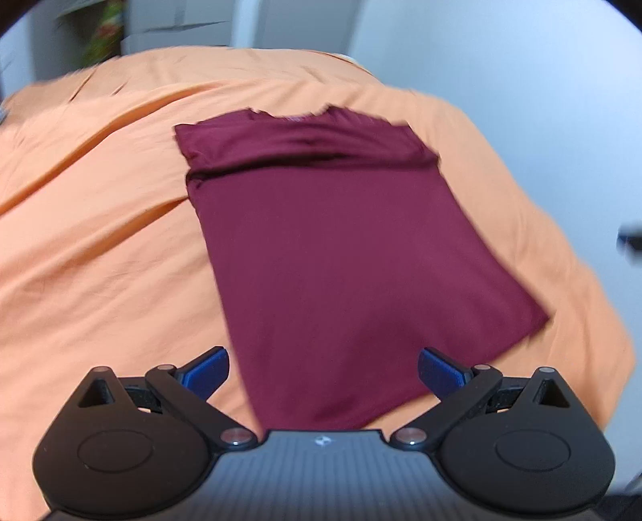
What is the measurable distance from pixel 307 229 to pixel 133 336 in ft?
0.709

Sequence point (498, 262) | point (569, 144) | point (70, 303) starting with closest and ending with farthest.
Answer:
1. point (70, 303)
2. point (498, 262)
3. point (569, 144)

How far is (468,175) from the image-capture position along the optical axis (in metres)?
0.522

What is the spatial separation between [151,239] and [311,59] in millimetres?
1201

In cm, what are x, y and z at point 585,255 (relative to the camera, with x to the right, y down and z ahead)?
(121.8, -14.5, 104.1)

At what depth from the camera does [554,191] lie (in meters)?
1.156

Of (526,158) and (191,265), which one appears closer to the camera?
(191,265)

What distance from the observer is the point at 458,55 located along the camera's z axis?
1.469 meters

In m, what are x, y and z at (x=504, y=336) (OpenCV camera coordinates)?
(0.212, 0.061, 0.317)

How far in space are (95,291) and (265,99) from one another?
0.498 m

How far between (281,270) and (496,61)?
1.892 meters

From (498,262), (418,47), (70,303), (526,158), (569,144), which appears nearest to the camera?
(70,303)

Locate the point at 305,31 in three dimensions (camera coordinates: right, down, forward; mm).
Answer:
(-193, -2218, 1951)

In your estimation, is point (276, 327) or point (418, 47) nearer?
point (276, 327)

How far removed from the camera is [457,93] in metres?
1.639

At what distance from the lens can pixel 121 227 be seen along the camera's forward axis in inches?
11.17

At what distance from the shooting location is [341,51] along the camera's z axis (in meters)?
2.204

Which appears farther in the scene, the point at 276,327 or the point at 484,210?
the point at 484,210

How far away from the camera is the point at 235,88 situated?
53.2cm

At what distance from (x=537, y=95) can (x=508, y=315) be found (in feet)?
4.935

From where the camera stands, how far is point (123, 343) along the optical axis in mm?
222

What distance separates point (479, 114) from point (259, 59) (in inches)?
53.61

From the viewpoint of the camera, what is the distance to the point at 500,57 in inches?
45.52
